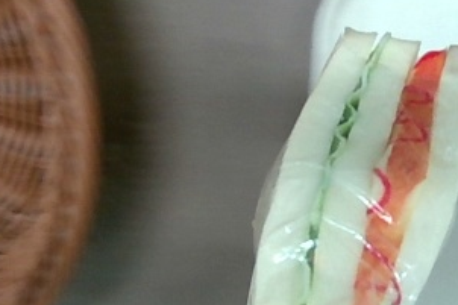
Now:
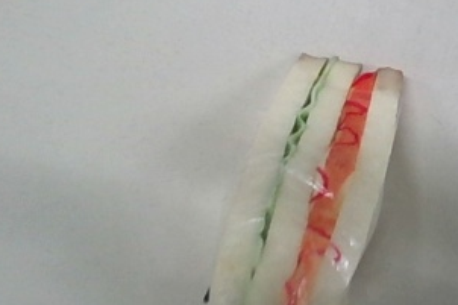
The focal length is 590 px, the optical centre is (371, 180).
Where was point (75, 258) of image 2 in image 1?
out of view
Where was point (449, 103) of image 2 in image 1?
out of view
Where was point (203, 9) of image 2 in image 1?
out of view
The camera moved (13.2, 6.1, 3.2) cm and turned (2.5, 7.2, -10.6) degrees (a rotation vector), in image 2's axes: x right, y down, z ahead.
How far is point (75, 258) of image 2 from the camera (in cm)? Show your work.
Match in image 1: out of view, so can't triangulate
Depth ≈ 27.6 cm
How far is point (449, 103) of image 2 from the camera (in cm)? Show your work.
Match in image 1: out of view, so can't triangulate
Depth ≈ 25.5 cm
